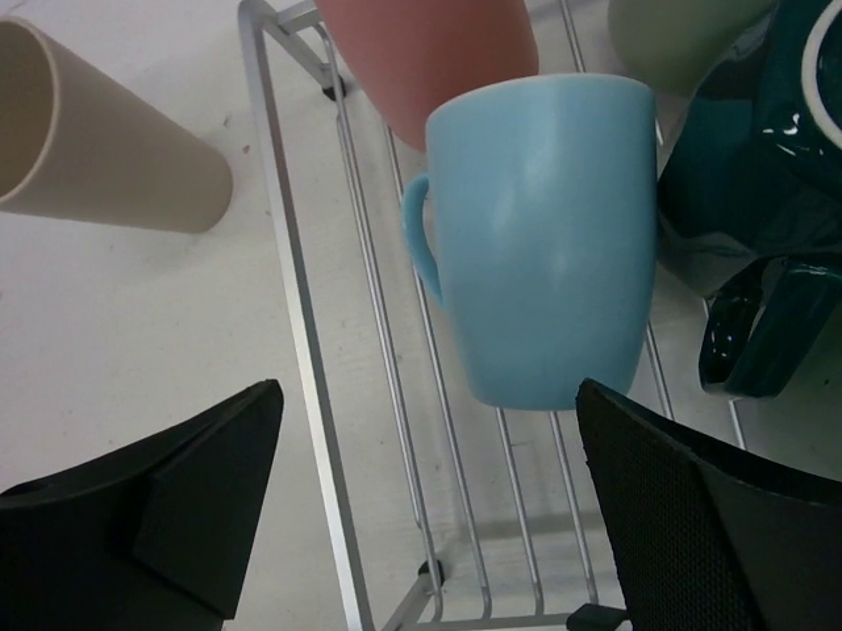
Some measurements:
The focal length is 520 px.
Question: If the gripper traveled in a straight line from the camera to each object, which trip would be longer, the beige handleless cup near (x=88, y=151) or the light blue mug?
Answer: the beige handleless cup

Question: If this photo were rotated 180 degrees, would the beige handleless cup end up to the right or left of the light blue mug?
Answer: right

Question: If this photo were printed on clear film and viewed from the back, would the light blue mug be on the left or right of the beige handleless cup?
Answer: left

Question: Suppose a cable pulls the beige handleless cup and the light blue mug toward the lens at the same speed. Does the light blue mug arrive first?
Answer: yes

